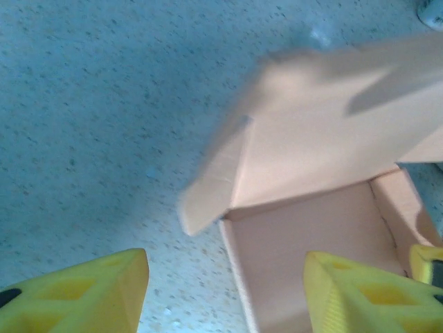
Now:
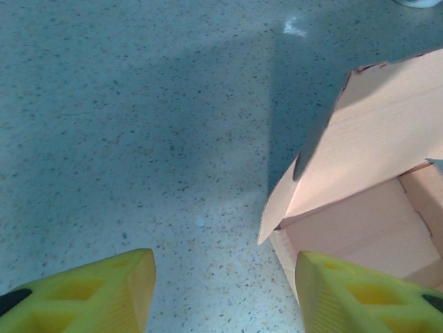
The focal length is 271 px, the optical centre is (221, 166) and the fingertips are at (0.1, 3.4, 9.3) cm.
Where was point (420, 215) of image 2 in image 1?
[385, 224]
